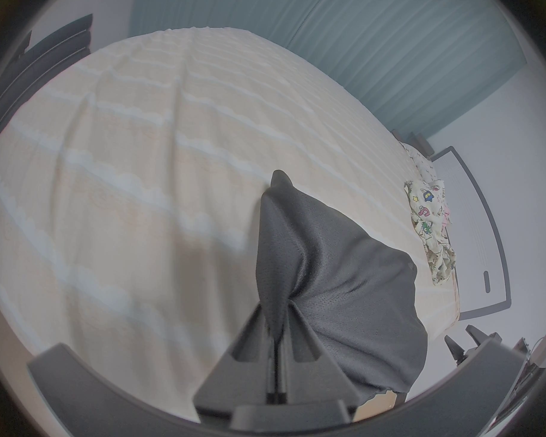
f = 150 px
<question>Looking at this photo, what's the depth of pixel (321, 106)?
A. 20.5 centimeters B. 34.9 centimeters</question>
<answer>B</answer>
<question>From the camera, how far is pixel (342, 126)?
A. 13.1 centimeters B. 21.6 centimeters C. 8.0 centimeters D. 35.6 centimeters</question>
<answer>D</answer>
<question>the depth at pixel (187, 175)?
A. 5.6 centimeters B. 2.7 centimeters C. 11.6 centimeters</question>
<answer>C</answer>
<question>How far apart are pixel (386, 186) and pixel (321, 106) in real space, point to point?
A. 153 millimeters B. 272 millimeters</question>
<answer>B</answer>
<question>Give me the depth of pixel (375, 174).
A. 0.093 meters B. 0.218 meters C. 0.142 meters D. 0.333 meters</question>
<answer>D</answer>
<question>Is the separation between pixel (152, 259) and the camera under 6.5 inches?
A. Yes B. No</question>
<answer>A</answer>
